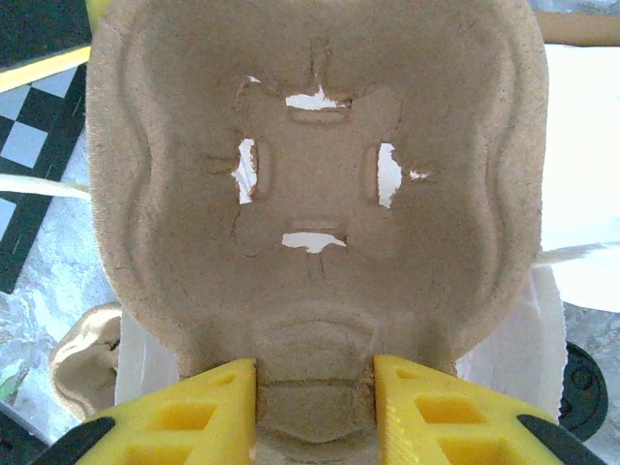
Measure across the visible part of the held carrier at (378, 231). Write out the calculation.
True span ≈ 9.8 cm
Endpoints: (95, 231), (539, 231)
Span in pixels = 539 − 95 = 444 px
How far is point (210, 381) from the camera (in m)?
0.078
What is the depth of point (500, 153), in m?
0.085
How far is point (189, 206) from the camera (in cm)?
9.5
